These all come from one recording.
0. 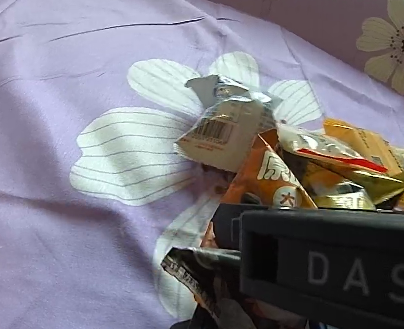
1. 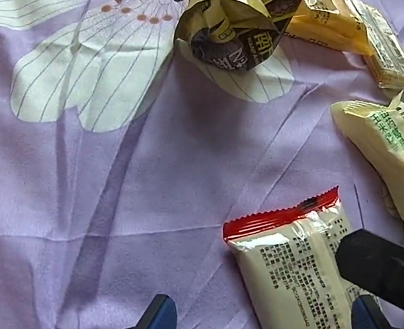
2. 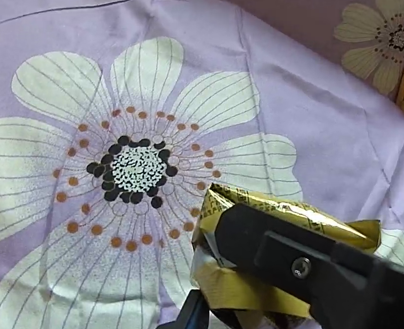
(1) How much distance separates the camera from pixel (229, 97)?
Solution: 0.248 m.
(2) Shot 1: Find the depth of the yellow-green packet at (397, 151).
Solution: 0.158 m.
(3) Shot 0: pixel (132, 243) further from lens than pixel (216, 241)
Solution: Yes.
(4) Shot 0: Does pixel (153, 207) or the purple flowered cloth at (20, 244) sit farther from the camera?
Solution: Pixel (153, 207).
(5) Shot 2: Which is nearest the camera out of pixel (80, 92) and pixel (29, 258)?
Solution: Pixel (29, 258).
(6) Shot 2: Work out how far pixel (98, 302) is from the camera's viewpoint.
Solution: 0.126 m.
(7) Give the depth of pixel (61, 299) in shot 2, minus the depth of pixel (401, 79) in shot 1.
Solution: -0.084 m.
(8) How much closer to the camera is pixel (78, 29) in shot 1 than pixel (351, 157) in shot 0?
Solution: 0.025 m.
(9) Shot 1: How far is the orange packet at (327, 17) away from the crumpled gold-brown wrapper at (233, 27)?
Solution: 0.090 m.
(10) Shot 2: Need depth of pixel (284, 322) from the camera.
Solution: 0.091 m.
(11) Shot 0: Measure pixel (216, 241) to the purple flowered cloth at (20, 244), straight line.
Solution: 0.098 m.
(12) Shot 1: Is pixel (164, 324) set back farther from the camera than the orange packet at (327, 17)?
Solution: No.
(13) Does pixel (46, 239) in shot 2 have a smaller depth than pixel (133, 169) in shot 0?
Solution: Yes.
